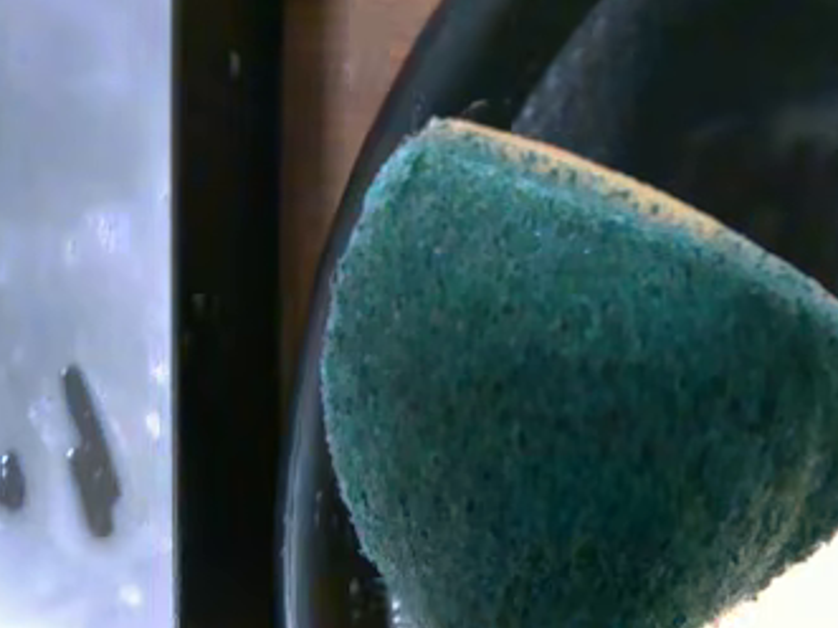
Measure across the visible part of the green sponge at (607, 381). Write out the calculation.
Real span ≈ 4.8 cm
Edge pixels: (370, 559), (774, 257)
Apparent span = √((774 − 370)² + (559 − 257)²) = 504 px
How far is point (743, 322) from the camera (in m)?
0.073
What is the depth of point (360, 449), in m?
0.077
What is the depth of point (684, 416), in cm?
7.2
